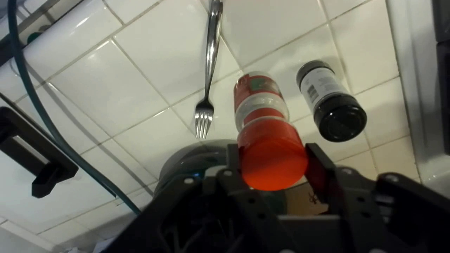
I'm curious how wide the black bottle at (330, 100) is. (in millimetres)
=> 40
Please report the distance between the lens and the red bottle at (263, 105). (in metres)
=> 0.186
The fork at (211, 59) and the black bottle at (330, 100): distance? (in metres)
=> 0.142
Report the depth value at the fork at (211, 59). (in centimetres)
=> 30.4
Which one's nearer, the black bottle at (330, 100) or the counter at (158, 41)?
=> black bottle
